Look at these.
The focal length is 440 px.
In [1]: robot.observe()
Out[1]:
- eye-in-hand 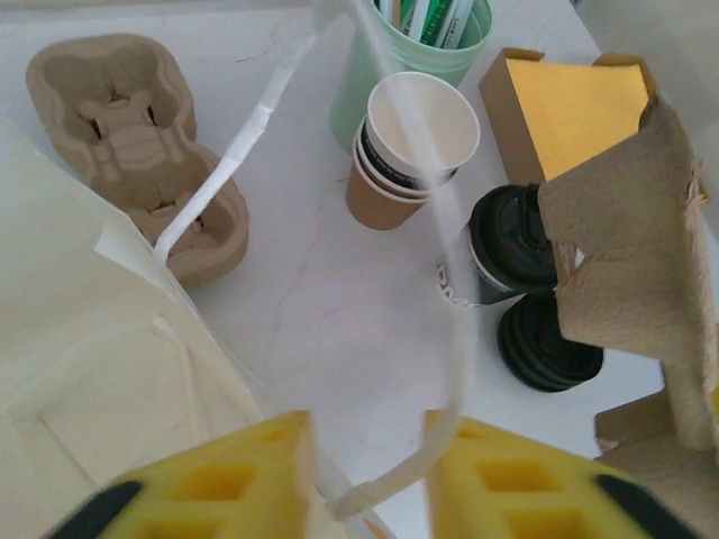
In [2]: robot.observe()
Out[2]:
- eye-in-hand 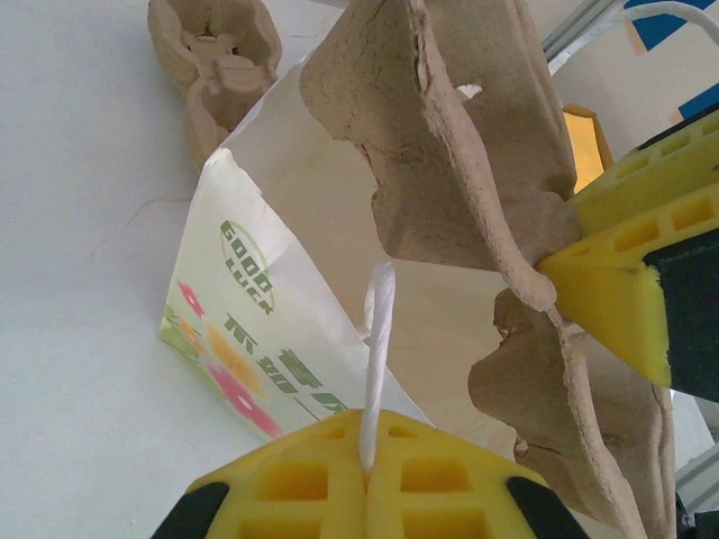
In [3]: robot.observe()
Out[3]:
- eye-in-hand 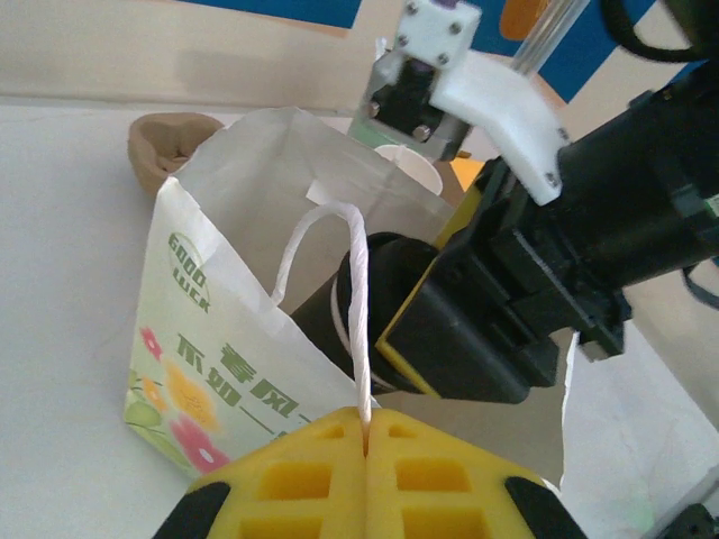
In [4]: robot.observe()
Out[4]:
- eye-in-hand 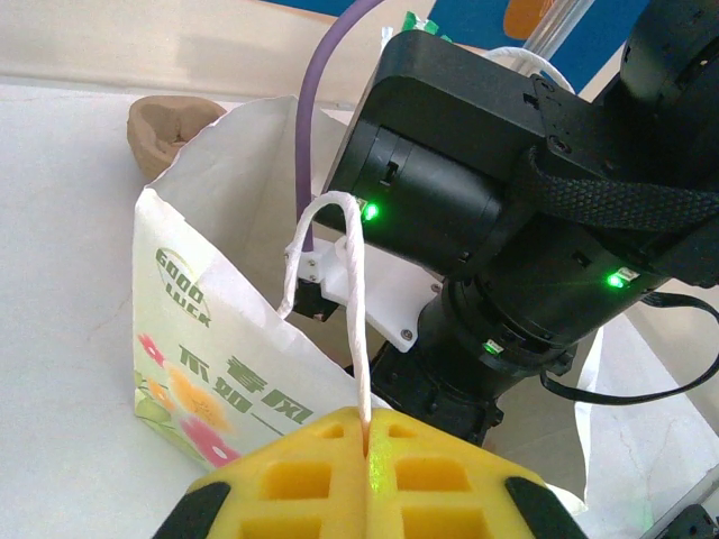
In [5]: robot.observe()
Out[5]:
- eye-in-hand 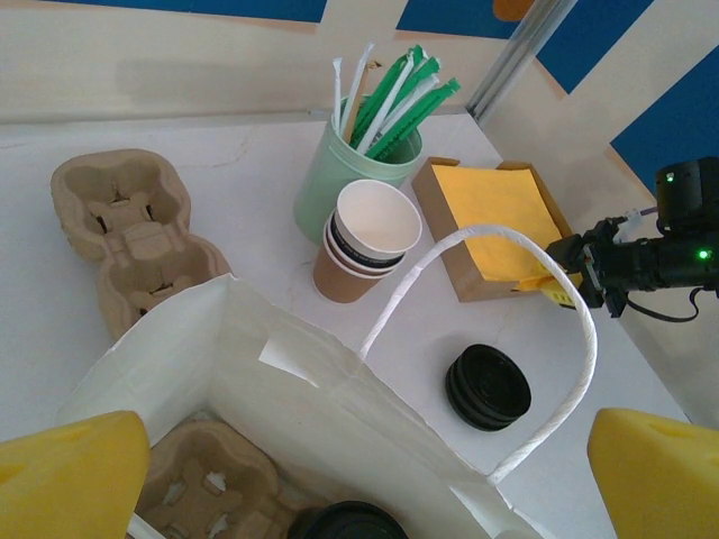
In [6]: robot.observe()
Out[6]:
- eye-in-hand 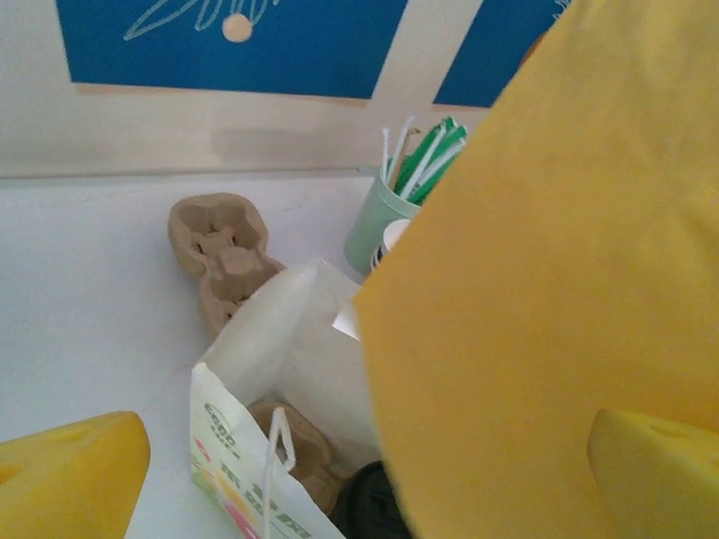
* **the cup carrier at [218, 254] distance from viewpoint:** 55.0 cm
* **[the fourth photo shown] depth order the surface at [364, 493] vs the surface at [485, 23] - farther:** The surface at [485, 23]
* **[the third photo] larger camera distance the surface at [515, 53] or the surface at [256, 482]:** The surface at [515, 53]
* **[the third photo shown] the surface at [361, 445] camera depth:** 7.5 cm
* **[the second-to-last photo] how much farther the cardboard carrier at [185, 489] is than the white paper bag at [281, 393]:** 9.7 cm
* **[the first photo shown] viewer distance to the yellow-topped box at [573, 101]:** 50.8 cm
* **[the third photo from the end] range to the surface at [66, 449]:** 32.6 cm
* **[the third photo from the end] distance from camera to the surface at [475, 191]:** 13.6 cm
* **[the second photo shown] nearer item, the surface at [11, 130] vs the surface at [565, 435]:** The surface at [565, 435]
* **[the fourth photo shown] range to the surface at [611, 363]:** 63.5 cm
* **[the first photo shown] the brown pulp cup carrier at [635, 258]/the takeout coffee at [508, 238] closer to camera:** The brown pulp cup carrier
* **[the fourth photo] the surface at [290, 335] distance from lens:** 15.9 cm
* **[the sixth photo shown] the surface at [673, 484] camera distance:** 7.0 cm
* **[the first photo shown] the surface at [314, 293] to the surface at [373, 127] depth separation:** 8.8 cm
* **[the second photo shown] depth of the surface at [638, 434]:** 16.0 cm
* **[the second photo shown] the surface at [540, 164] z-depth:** 15.5 cm
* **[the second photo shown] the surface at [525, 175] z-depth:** 15.4 cm
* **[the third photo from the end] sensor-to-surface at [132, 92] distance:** 58.4 cm
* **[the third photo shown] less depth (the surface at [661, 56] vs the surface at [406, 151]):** The surface at [661, 56]
